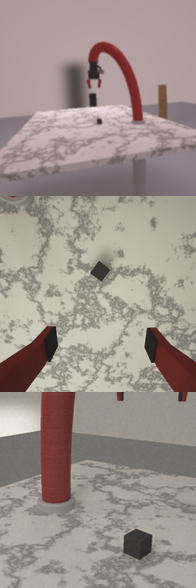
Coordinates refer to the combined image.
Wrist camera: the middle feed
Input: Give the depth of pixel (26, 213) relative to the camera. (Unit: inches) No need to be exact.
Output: Approx. 12 inches.
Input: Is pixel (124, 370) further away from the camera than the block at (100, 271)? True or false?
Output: True.
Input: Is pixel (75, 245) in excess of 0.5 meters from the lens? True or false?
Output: False.
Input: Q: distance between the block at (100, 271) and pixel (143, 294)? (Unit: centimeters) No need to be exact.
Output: Approx. 14 centimeters.
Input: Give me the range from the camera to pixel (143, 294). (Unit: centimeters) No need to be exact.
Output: Approx. 36 centimeters.
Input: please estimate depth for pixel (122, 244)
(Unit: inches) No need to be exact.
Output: Approx. 13 inches.
